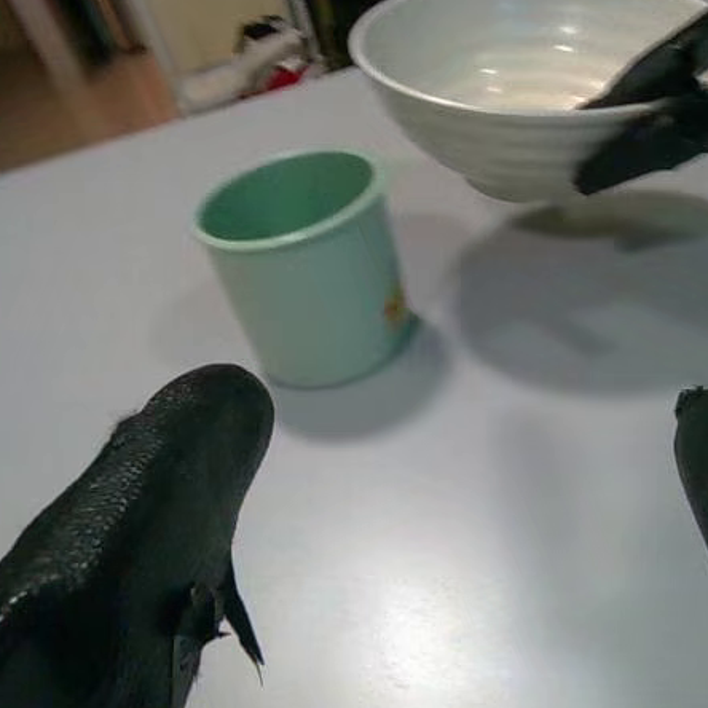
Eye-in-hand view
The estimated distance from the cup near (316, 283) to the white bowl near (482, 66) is 0.162 meters.
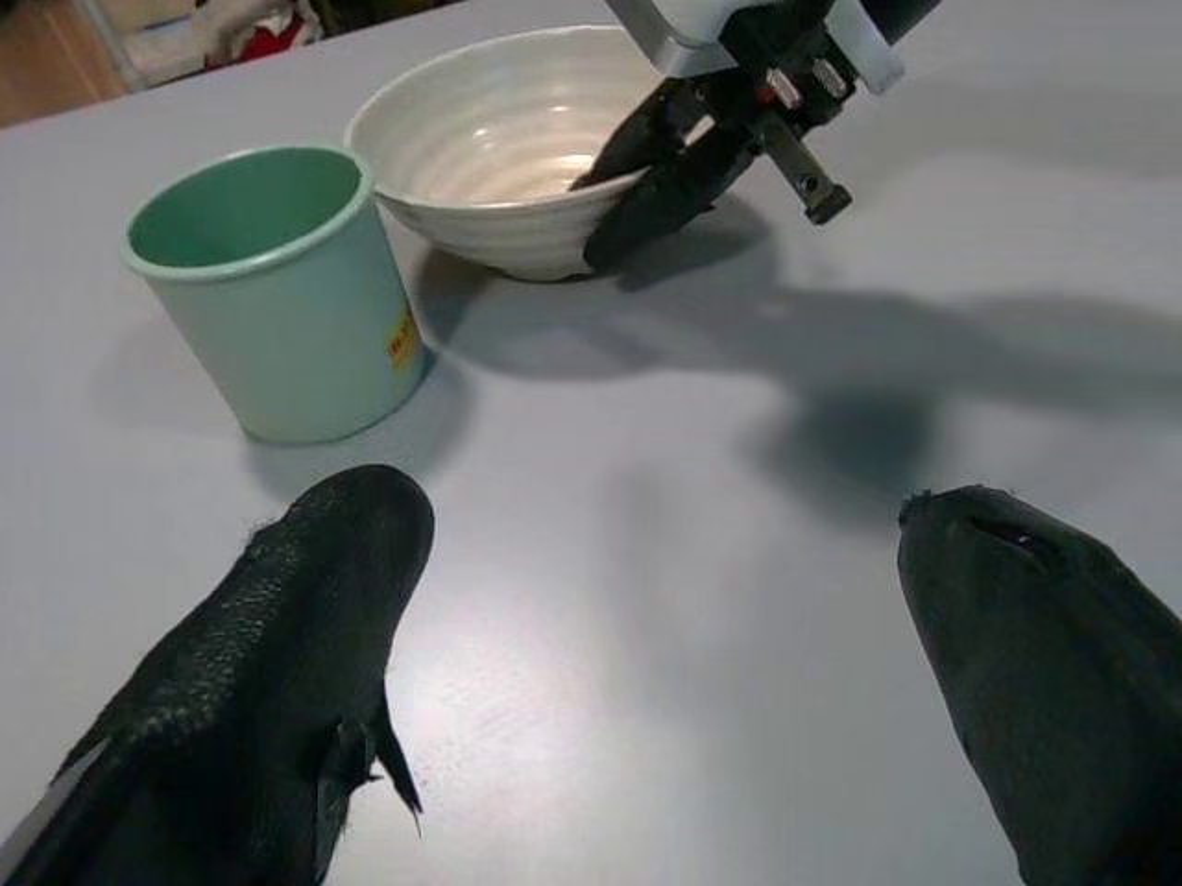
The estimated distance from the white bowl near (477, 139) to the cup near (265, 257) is 0.182 meters.
